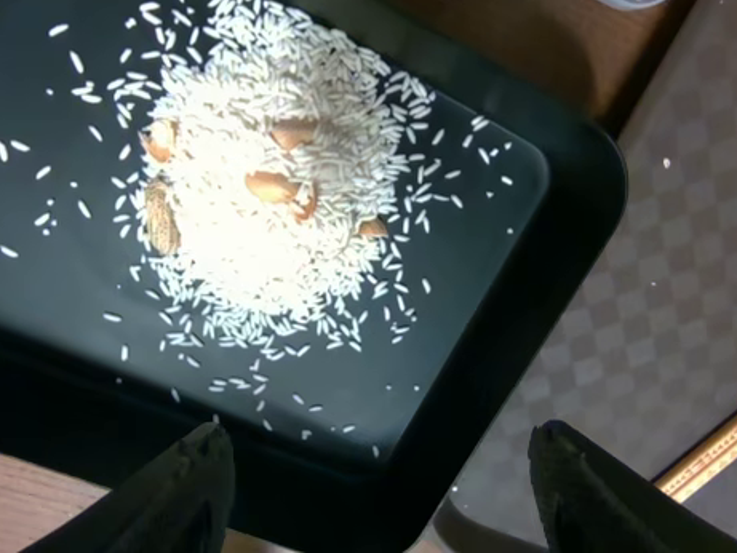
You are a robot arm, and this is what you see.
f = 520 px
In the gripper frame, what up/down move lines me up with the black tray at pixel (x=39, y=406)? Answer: down by 60 mm
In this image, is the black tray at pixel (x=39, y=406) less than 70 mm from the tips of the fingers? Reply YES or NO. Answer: NO
